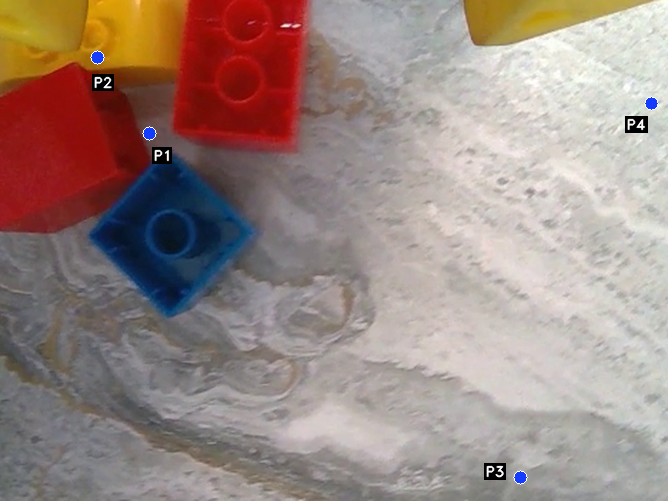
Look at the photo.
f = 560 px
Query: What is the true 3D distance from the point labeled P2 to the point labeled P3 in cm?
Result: Approx. 16.7 cm.
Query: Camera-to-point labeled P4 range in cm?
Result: Approx. 16.2 cm.
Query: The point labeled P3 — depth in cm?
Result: Approx. 16.4 cm.
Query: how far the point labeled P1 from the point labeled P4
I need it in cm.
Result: Approx. 14.5 cm.
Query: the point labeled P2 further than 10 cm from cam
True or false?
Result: True.
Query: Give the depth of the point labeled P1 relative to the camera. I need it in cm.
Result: Approx. 16.6 cm.
